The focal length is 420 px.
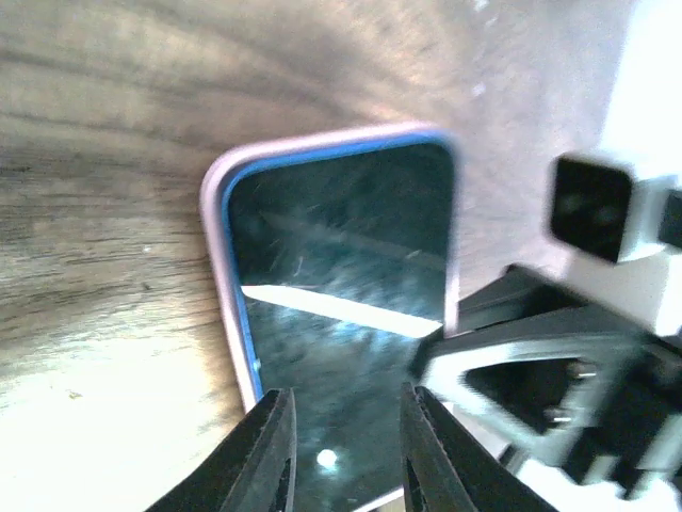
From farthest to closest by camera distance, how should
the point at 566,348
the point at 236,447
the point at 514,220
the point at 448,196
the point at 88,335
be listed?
the point at 514,220 > the point at 566,348 > the point at 448,196 > the point at 88,335 > the point at 236,447

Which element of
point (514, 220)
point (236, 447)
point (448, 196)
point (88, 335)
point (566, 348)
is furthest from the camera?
point (514, 220)

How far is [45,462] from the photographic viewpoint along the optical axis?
0.310 feet

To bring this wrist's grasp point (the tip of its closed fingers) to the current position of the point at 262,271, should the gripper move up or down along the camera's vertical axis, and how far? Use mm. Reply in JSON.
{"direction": "up", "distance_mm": 32}

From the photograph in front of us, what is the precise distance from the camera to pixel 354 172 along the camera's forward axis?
11.3cm

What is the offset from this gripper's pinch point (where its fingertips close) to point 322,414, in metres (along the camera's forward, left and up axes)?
(0.048, 0.009, -0.018)

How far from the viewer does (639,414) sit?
159 mm

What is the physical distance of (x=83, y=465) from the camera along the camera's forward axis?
10.2 cm

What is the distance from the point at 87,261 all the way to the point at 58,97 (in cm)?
3.4

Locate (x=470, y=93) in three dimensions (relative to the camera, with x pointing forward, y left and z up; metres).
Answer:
(0.227, -0.068, 0.091)

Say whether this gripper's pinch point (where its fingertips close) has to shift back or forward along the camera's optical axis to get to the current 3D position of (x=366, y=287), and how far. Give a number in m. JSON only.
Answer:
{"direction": "forward", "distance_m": 0.033}

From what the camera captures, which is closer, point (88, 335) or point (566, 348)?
point (88, 335)

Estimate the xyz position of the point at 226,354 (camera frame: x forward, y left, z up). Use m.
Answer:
(0.131, 0.037, -0.030)

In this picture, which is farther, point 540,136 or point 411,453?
point 540,136

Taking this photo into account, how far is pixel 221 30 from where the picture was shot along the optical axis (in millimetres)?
105

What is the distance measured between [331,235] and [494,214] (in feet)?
0.725

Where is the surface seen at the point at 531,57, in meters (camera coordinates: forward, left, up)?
(0.293, -0.131, 0.143)

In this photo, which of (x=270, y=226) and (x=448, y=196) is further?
(x=448, y=196)

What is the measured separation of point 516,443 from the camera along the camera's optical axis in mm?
164

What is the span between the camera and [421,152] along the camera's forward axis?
120 millimetres

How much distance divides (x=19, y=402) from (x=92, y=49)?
0.075 meters

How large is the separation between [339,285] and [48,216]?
0.073m

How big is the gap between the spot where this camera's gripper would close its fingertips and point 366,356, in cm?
4.6

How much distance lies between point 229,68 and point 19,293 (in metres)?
0.072

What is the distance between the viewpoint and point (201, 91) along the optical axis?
0.344 feet

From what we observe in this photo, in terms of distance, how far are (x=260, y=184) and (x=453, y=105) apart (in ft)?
0.485

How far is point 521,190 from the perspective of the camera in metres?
0.342
